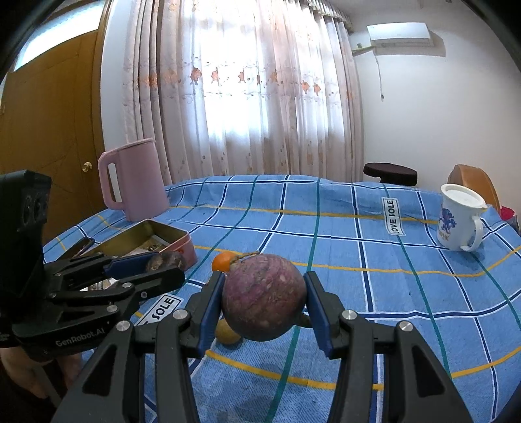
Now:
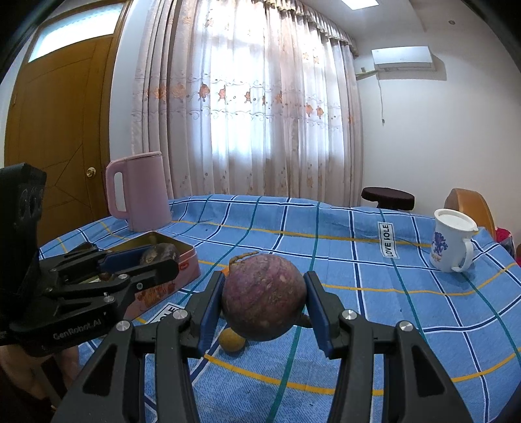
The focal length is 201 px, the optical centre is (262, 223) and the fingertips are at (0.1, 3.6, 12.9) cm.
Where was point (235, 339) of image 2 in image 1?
[232, 331]
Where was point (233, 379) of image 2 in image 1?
[230, 374]
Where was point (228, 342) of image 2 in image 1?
[224, 334]
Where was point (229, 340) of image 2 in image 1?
[226, 332]
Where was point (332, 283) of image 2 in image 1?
[336, 265]
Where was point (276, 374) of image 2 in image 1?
[276, 368]
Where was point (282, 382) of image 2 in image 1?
[282, 377]
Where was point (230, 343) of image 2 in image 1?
[227, 335]
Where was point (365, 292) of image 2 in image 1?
[371, 274]
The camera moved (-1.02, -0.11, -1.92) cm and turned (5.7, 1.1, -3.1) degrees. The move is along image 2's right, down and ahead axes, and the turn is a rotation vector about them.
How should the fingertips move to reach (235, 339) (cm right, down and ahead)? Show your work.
In image 1: (232, 331)
Lens distortion: too large to triangulate
Estimated depth ≈ 16.6 cm
Right of the camera ≈ -2.5 cm
Down from the camera ≈ 11.0 cm
From the fingertips = (right, down, depth) - fingertips = (-2.5, 11.0, 16.6) - (0.1, 3.6, 12.9) = (-2.6, 7.4, 3.7) cm
Between the fingers? no
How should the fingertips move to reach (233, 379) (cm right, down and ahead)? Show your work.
In image 1: (230, 374)
Lens distortion: too large to triangulate
Estimated depth ≈ 13.8 cm
Right of the camera ≈ -2.6 cm
Down from the camera ≈ 14.0 cm
From the fingertips = (right, down, depth) - fingertips = (-2.6, 14.0, 13.8) - (0.1, 3.6, 12.9) = (-2.7, 10.4, 0.9) cm
Between the fingers? no
